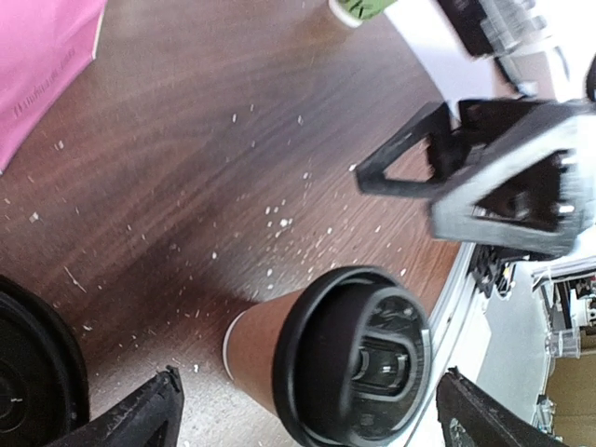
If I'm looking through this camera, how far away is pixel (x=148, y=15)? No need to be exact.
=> 20 cm
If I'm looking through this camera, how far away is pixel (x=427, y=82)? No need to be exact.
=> 49 cm
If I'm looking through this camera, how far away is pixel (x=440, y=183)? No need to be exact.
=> 18 cm
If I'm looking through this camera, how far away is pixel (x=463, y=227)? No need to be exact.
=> 11 cm
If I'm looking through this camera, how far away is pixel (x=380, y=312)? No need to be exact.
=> 12 cm
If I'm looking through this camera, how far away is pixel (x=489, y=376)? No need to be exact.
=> 39 cm
